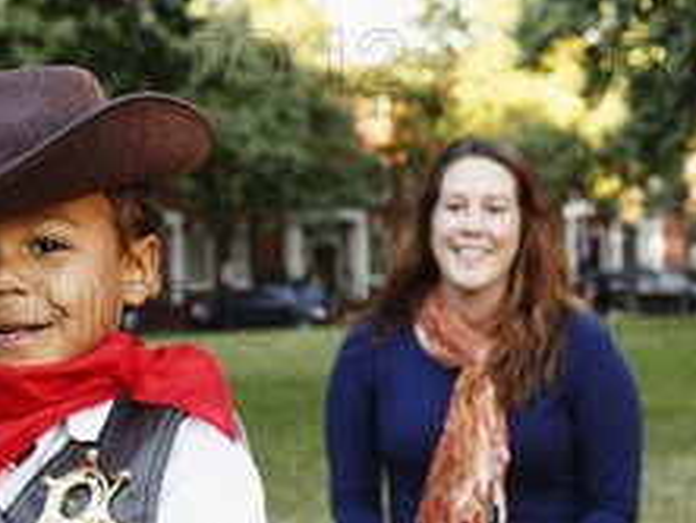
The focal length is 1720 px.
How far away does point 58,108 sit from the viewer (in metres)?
2.22

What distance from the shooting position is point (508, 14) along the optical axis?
39.1 meters

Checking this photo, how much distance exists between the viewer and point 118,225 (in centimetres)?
227

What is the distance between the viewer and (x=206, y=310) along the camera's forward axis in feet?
154

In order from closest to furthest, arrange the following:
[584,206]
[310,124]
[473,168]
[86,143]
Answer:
[86,143], [473,168], [310,124], [584,206]

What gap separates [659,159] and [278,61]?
1977cm

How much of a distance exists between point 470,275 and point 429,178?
0.31 metres

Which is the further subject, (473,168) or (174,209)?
(174,209)

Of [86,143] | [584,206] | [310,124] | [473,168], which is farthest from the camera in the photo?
[584,206]

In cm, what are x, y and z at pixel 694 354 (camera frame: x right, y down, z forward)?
(477, 129, 2392)

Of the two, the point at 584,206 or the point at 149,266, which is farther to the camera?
the point at 584,206

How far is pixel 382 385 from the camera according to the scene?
501 cm

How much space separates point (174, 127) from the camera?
2197 mm

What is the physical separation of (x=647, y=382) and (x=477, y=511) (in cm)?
1501

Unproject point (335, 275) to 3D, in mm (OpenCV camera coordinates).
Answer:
(-413, 469, 55882)

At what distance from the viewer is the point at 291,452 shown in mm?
13176

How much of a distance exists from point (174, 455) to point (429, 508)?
2.72m

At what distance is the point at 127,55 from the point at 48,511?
12.4 metres

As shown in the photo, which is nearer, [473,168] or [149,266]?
[149,266]

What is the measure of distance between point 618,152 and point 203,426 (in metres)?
32.6

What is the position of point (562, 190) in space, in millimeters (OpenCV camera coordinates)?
(5353, -1751, 43696)

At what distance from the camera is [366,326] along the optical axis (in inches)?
200

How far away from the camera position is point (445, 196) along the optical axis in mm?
4832
